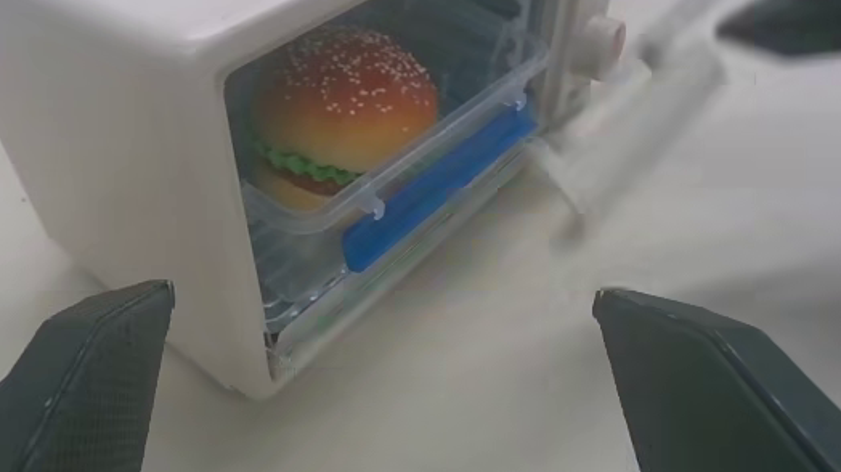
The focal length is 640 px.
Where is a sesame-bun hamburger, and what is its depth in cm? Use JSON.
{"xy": [345, 97], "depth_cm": 26.7}
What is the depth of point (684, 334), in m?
0.078
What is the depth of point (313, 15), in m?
0.176
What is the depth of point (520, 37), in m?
0.321
